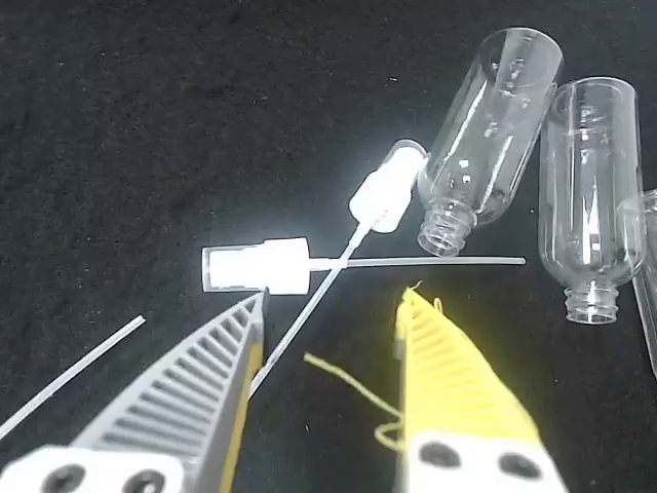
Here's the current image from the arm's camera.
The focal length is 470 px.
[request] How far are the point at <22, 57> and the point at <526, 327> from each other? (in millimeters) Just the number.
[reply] 266
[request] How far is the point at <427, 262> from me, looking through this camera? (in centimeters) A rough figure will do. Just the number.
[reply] 22
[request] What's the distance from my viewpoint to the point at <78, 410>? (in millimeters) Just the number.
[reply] 175
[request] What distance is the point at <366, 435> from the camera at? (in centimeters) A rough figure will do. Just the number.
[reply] 19
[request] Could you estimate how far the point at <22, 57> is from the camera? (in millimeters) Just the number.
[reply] 219
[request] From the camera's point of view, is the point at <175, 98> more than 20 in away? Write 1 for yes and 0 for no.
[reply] 0
